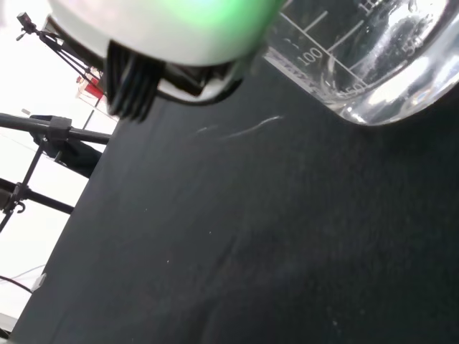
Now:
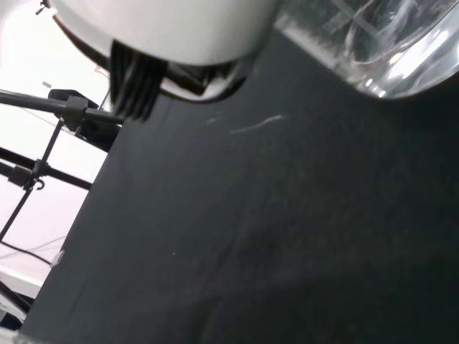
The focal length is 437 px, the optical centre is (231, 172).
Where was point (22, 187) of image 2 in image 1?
[2, 210]
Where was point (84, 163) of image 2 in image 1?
[66, 188]
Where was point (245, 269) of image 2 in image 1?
[247, 267]
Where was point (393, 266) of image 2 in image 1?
[410, 246]
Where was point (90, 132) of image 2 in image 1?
[70, 158]
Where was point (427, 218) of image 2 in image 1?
[444, 195]
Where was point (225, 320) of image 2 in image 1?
[227, 321]
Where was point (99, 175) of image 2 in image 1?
[83, 194]
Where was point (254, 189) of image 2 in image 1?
[252, 189]
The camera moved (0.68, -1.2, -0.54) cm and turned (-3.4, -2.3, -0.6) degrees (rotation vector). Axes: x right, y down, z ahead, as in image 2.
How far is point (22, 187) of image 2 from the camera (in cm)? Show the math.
Same point in image 1: (2, 210)
Lens distortion: small
Corrected for the turn = (2, 210) rotated by (3.4, 2.3, 0.6) degrees = (24, 181)
Disparity in y = 181 - 187 = -6 px, too small to triangulate
Depth by eye ≈ 83.6 cm
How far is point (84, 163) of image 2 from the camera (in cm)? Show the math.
Same point in image 1: (66, 188)
Lens distortion: small
Corrected for the turn = (66, 188) rotated by (3.4, 2.3, 0.6) degrees = (86, 160)
Disparity in y = 160 - 163 = -3 px, too small to triangulate
Depth by eye ≈ 243.6 cm
